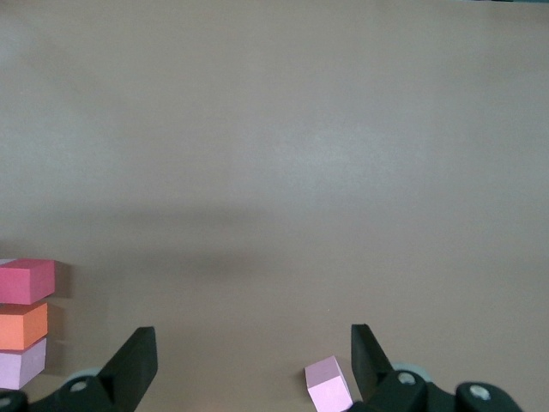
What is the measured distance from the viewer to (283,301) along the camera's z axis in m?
0.597

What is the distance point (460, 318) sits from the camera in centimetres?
60.0

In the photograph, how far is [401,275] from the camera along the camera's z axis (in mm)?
593

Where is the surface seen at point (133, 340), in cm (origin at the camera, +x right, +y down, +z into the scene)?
(-5.7, 5.3, 13.1)

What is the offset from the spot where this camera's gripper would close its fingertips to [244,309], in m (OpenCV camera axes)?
(-0.047, 0.124, 0.434)

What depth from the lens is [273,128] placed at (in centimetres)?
57.3

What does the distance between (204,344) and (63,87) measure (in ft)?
1.696

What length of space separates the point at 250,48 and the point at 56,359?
0.660 metres

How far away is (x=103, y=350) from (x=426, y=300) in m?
0.597

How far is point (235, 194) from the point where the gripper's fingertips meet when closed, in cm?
43.1

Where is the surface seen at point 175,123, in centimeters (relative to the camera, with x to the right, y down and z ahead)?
(-17.4, -14.5, 57.2)

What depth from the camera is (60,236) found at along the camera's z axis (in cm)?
58.8

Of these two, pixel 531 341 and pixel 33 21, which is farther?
pixel 531 341

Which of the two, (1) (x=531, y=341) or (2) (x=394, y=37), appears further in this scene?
(1) (x=531, y=341)

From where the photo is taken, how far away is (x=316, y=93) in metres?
0.569

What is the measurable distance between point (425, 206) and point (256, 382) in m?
0.443

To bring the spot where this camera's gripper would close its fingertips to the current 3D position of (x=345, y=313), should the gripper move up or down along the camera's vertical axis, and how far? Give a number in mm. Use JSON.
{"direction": "down", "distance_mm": 133}

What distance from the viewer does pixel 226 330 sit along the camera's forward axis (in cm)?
60.1

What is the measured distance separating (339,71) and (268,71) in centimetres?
12.0

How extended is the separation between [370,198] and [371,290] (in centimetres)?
16.5

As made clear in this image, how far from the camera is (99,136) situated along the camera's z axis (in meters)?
0.574

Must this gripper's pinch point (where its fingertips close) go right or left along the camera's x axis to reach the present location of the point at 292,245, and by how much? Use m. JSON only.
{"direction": "right", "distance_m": 0.040}

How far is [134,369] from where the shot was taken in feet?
0.411

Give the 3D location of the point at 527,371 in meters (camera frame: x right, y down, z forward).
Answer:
(0.462, 0.302, 0.607)
